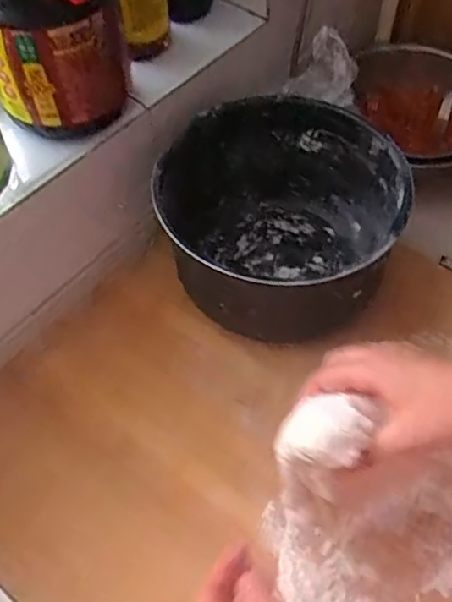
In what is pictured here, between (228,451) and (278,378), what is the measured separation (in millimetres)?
83

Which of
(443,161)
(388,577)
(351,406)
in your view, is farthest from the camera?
(443,161)

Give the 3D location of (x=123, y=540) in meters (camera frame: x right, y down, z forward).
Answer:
(-0.085, 0.200, 0.538)

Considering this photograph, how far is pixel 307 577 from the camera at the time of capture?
509 mm

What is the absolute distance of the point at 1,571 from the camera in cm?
52.9

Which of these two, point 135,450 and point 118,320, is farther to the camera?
point 118,320

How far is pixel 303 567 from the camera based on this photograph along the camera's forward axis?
20.20 inches

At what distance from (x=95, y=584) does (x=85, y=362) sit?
203mm

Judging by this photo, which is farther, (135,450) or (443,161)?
(443,161)

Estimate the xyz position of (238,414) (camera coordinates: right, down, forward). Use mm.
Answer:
(13, 107, 592)

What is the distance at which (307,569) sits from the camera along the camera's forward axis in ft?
1.682

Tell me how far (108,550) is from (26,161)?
0.370 meters

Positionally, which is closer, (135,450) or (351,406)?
(351,406)

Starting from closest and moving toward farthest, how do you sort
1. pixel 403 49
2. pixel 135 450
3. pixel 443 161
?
1. pixel 135 450
2. pixel 443 161
3. pixel 403 49

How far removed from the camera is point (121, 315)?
25.99 inches

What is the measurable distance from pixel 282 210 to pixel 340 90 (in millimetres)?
161

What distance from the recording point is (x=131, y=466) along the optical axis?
0.567 metres

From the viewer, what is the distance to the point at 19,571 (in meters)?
0.525

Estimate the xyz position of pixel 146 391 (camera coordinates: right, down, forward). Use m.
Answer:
(-0.074, 0.086, 0.605)

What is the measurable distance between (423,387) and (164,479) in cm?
26.5

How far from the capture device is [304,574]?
51.1cm

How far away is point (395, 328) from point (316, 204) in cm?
18.0

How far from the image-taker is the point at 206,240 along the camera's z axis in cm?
71.1
